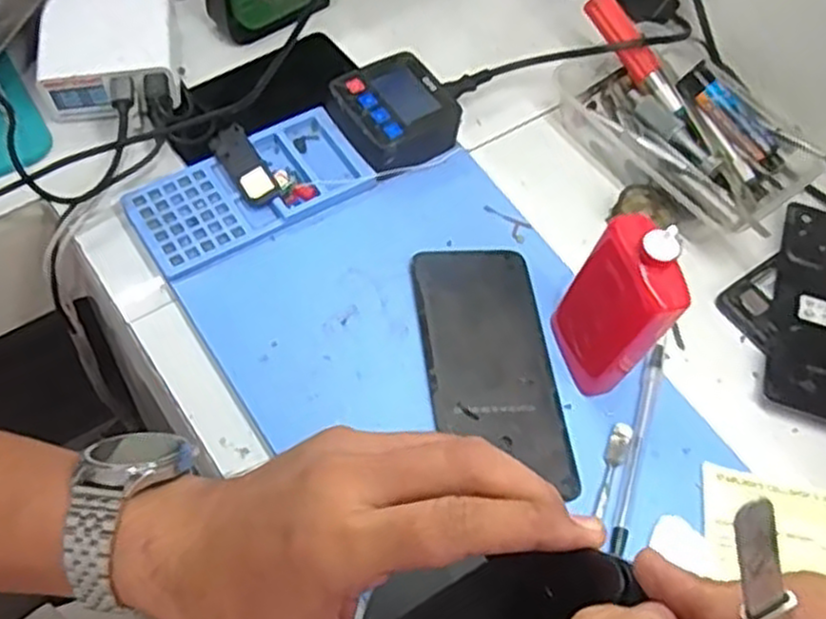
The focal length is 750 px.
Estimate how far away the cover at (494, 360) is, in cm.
43.6
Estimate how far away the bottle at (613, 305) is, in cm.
40.1
